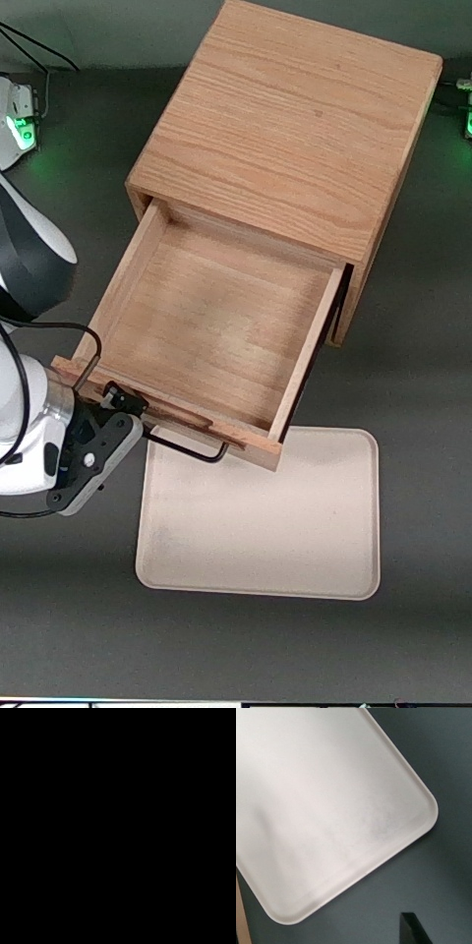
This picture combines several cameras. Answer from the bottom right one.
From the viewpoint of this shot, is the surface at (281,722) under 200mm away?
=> no
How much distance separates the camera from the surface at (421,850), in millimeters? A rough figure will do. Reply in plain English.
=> The picture puts the surface at (421,850) at a depth of 384mm.
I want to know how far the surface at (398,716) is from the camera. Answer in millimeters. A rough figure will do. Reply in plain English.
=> Along the camera's viewing axis, the surface at (398,716) is 395mm out.
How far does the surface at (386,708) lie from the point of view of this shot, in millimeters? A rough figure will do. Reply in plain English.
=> The camera sees the surface at (386,708) at a depth of 396mm.
